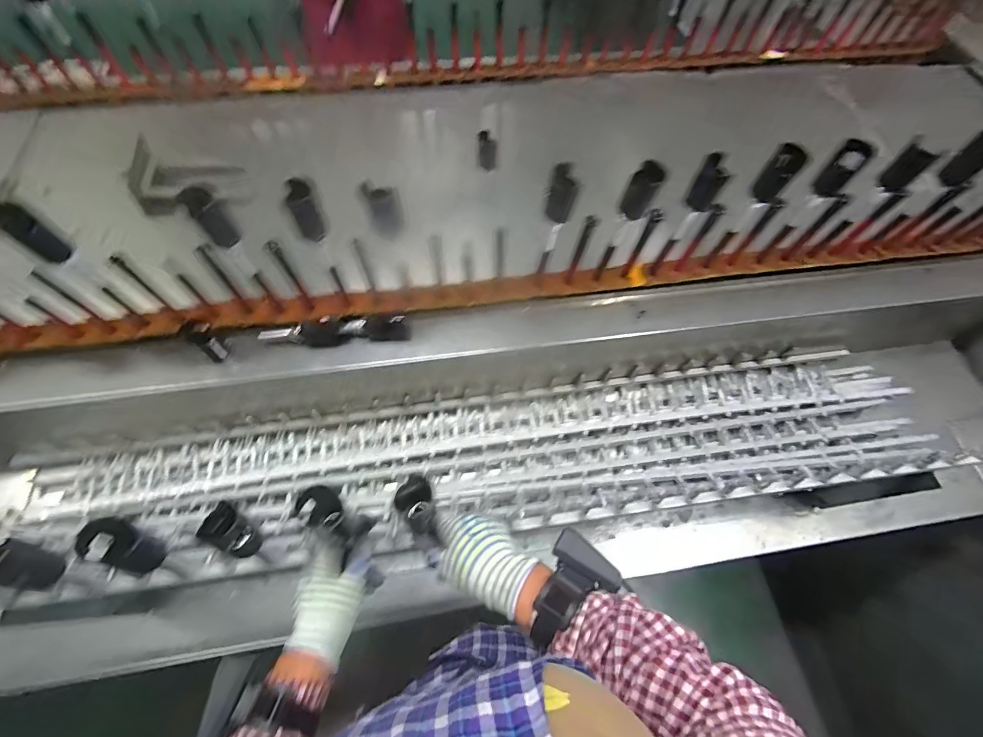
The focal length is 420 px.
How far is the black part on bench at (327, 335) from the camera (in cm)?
69.1
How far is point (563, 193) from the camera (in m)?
0.54
